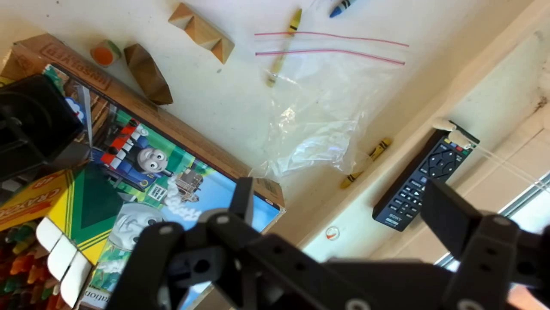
I'd like the distance from the camera to the point located at (189, 172). In cm, please. Return JSON. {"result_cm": 31.7}
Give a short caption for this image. Gripper above crayons, plastic bag and remote
If you stretched a string from the point located at (189, 172) straight to the point at (494, 25), how long would it be, in cm? Return JSON. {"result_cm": 38.3}
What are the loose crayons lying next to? A clear plastic zip bag
Camera distance of the point at (156, 210), in cm? Return JSON. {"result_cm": 33.1}
The point at (494, 25): more than 22 cm from the lens or not? Return JSON. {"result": true}
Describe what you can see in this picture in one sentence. Your black gripper is over a pale surface with a clear plastic zip bag, a few crayons, a black remote control, and a wooden-sided box holding crayons and a picture of a blue cartoon train.
